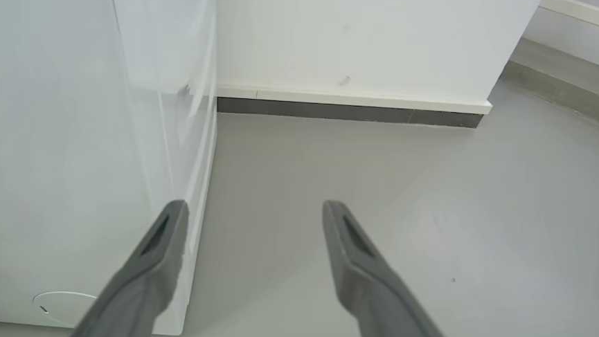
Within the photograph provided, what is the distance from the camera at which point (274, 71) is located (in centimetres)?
83.3

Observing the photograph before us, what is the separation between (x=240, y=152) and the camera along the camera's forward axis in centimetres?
78.2

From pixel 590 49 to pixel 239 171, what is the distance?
51.38 inches

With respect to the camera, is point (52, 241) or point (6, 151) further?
point (52, 241)

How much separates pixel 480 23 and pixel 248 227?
65.9 centimetres

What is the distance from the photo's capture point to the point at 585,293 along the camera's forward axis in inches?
23.90

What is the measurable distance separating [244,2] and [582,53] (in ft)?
4.029

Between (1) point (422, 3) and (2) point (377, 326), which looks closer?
(2) point (377, 326)

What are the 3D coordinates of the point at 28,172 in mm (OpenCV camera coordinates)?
(-195, 2, 220)

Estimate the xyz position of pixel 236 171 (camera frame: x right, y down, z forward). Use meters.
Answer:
(-0.137, 0.005, 0.731)

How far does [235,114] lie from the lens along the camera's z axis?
896 mm

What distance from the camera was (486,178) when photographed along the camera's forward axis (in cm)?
81.3

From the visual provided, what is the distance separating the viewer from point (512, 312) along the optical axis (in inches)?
21.99

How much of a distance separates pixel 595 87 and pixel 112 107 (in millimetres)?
1376

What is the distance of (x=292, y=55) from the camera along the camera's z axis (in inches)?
31.96

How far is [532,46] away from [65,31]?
155.0 centimetres

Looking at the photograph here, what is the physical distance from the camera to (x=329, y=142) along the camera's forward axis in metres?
0.851

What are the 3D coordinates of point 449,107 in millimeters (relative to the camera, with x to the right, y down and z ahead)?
(368, -150, 915)

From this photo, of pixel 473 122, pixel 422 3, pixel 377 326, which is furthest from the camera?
pixel 473 122

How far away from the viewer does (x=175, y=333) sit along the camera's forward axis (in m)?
0.420

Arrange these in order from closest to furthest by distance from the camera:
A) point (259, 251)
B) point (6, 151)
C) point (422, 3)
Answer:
1. point (6, 151)
2. point (259, 251)
3. point (422, 3)

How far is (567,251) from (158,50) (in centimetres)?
77.1

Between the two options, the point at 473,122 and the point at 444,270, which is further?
the point at 473,122
